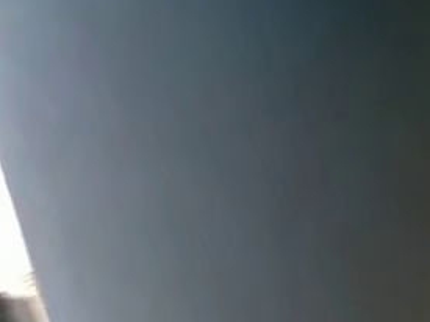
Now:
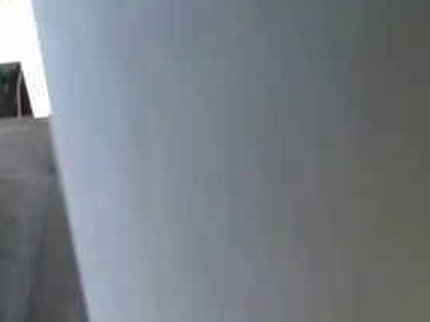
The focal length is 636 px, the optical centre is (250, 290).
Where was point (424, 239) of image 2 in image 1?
out of view
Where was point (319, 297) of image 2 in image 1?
out of view
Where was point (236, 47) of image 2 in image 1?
out of view
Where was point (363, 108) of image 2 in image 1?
out of view
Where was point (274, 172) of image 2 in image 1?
out of view
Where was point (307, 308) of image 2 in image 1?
out of view
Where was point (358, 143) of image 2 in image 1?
out of view
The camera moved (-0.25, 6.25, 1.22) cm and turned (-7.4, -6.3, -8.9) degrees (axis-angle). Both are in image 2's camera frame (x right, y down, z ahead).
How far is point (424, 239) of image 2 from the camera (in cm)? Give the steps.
Same point in image 1: out of view, so can't triangulate
Estimated depth ≈ 4.5 cm
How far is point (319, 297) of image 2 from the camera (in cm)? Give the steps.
Same point in image 1: out of view, so can't triangulate
Estimated depth ≈ 4.8 cm
